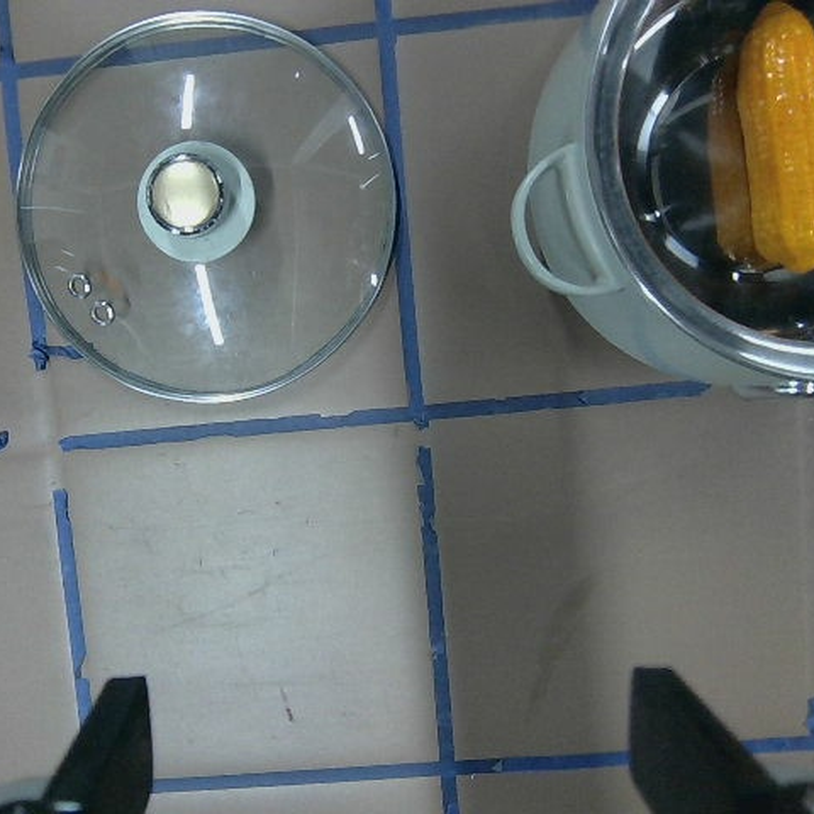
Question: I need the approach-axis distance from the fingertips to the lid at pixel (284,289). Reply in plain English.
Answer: The axial distance from the jaws to the lid at pixel (284,289) is 351 millimetres.

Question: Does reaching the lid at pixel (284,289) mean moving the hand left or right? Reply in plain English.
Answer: In this image, the lid at pixel (284,289) sits on the gripper's left.

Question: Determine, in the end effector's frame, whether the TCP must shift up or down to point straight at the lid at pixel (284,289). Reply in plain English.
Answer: In gripper coordinates, the vertical direction toward the lid at pixel (284,289) is up.

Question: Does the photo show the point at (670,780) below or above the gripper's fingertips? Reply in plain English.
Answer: In the photo, the point at (670,780) is below the gripper's fingertips.

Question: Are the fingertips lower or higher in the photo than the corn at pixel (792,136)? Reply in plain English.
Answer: In the photo, the fingertips appear lower than the corn at pixel (792,136).

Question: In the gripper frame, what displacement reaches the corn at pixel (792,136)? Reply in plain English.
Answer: In the end effector's own frame, reaching the corn at pixel (792,136) takes a move of 224 millimetres right, 170 millimetres up and 250 millimetres forward.

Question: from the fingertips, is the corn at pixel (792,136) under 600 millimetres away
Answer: yes

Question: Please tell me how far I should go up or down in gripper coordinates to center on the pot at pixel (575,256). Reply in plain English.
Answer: The up/down offset of the pot at pixel (575,256) from the tool axis, in gripper coordinates, is 108 millimetres up.

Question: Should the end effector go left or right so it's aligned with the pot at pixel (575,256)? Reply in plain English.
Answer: With the gripper as reference, the pot at pixel (575,256) sits to the right.

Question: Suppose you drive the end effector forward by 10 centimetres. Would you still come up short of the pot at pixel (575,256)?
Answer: yes

